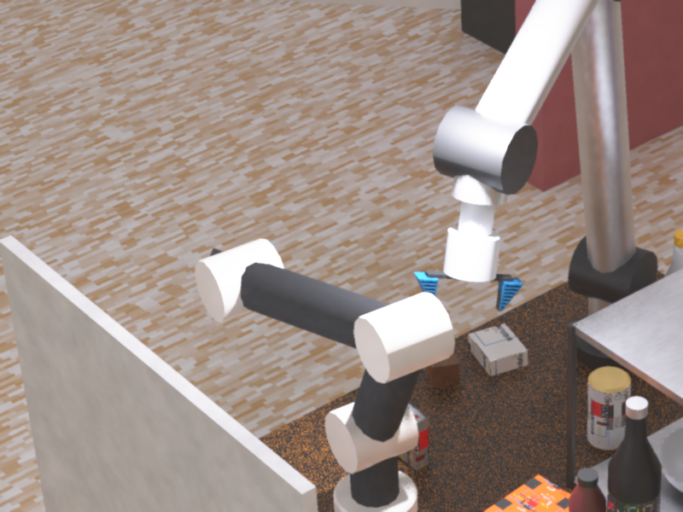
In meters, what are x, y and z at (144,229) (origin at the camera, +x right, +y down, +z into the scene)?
(-0.492, -0.065, 5.250)

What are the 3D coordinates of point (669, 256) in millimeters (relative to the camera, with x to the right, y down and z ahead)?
(786, 1, 5028)

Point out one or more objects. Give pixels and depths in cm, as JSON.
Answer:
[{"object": "can", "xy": [607, 407], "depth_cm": 325.2}, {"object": "block", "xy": [444, 372], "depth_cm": 344.6}]

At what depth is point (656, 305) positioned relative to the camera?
3.097 metres

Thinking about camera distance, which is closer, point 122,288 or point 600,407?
point 600,407

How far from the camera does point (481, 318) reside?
4858 mm

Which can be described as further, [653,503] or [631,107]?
[631,107]

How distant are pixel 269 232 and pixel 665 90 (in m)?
1.101

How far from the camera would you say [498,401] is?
3423 millimetres

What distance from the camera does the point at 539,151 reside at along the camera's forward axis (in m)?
5.238

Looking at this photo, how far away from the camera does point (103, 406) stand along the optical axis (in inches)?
110.84

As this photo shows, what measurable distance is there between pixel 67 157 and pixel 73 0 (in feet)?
3.029

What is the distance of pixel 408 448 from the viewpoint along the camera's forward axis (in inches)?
123.08

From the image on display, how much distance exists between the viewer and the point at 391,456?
3119mm

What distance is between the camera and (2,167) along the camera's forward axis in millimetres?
5538

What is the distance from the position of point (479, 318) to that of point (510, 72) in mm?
1948

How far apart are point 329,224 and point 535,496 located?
2.176m

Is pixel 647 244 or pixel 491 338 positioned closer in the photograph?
pixel 491 338
